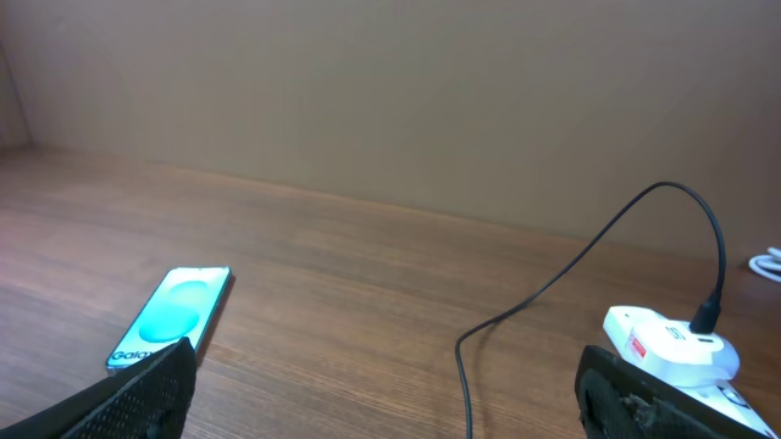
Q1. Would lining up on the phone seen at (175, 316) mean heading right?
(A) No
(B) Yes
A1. A

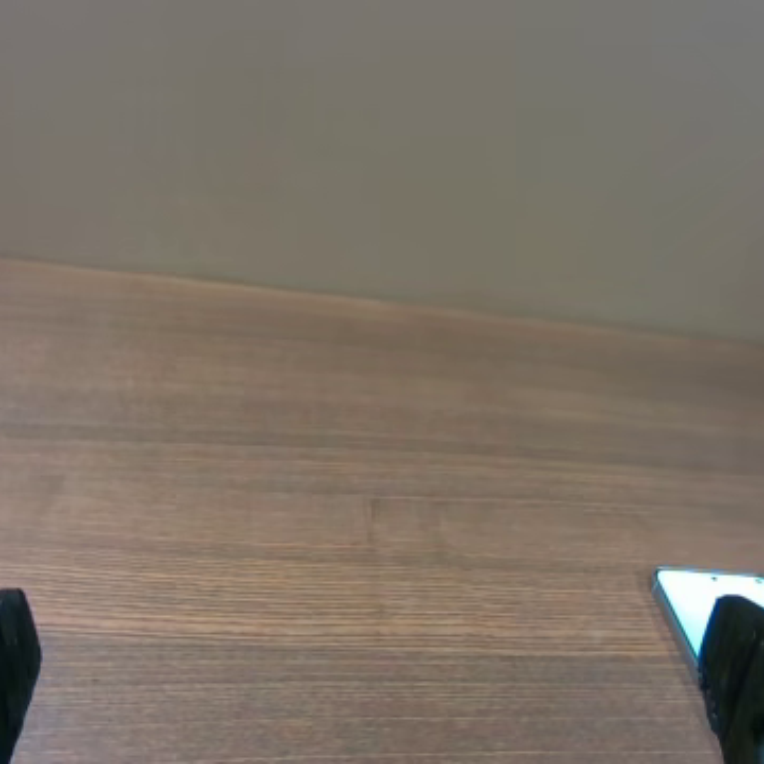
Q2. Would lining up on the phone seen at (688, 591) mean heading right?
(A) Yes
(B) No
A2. A

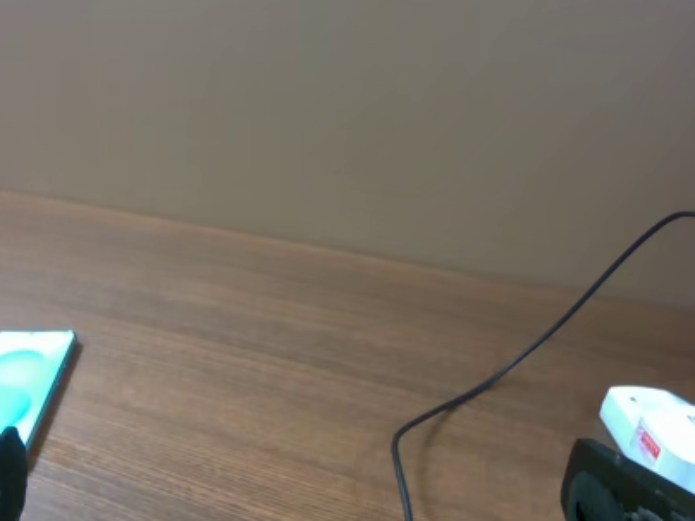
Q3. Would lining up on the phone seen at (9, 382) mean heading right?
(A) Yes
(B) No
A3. B

